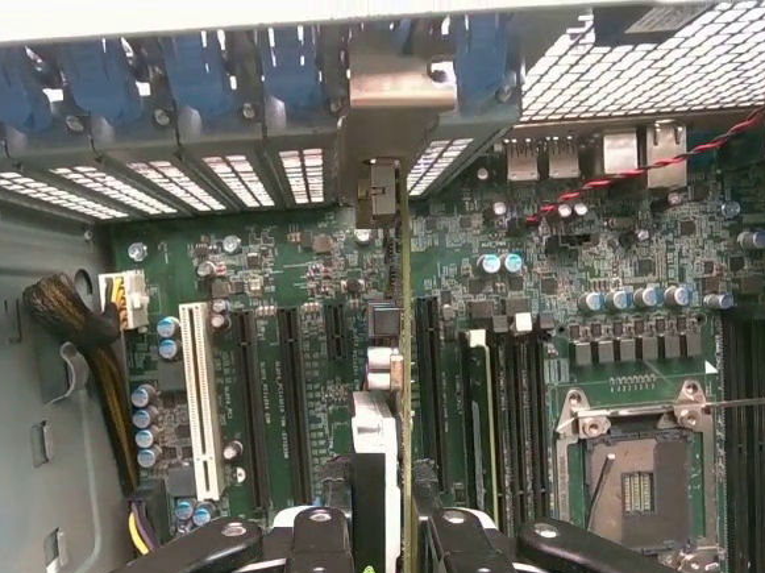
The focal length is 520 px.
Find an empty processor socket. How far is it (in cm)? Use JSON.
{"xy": [639, 482], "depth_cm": 24.3}
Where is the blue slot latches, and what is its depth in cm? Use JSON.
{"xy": [190, 73], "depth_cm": 10.8}
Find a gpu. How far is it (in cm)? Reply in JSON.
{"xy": [375, 441], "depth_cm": 13.0}
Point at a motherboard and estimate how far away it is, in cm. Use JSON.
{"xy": [623, 264], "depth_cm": 23.7}
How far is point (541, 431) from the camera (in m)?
0.237
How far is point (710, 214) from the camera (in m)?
0.238
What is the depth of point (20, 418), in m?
0.165
